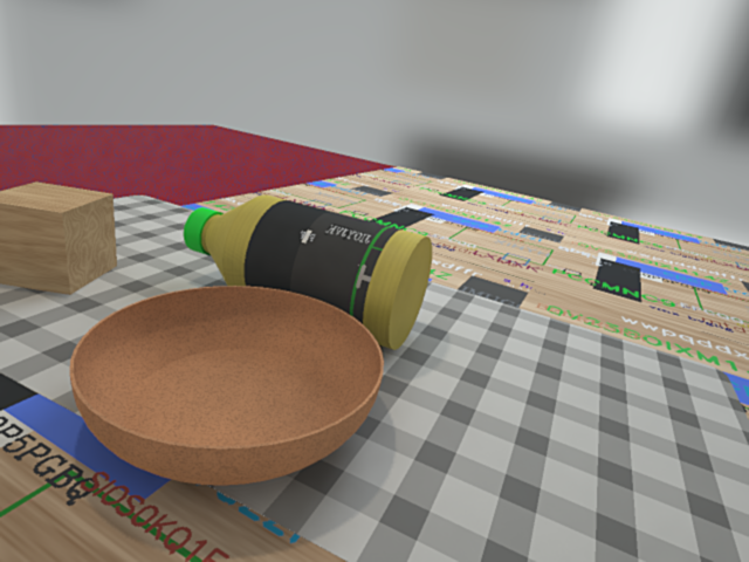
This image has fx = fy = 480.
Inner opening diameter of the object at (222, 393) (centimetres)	12
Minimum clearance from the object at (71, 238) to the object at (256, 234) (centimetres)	5
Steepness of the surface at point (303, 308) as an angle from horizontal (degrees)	83
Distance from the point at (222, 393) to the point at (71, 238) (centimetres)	14
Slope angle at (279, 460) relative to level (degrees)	81
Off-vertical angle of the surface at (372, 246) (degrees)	56
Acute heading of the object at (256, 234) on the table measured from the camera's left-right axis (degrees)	23
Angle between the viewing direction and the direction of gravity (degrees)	68
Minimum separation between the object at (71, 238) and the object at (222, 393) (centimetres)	9
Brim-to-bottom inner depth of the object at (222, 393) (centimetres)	3
